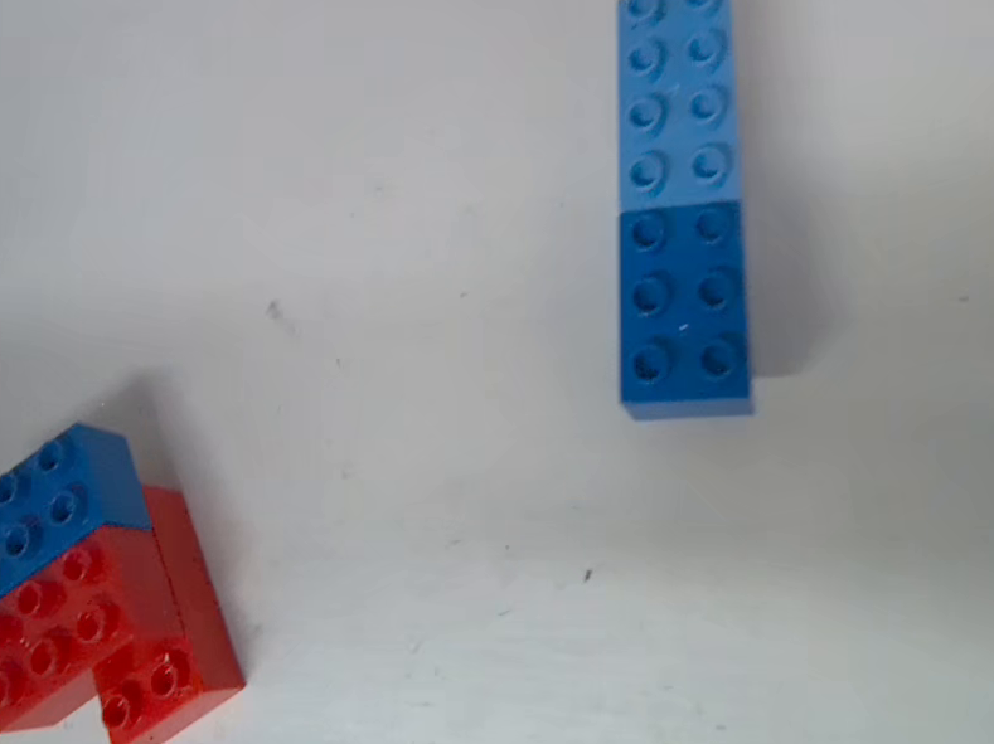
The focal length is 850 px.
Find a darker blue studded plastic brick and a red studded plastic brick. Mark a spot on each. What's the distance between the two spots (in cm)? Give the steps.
Darker blue studded plastic brick: pixel (74, 492), depth ≈ 22.9 cm
Red studded plastic brick: pixel (91, 603), depth ≈ 22.1 cm
Difference across the image ≈ 2.7 cm
Depth difference = 22.9 - 22.1 = 0.8 cm
Distance = sqrt(difference across the image^2 + depth difference^2) = sqrt(2.7^2 + 0.8^2) = 2.8 cm
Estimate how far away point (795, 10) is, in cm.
23.7
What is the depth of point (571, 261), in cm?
24.3
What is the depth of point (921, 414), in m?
0.212
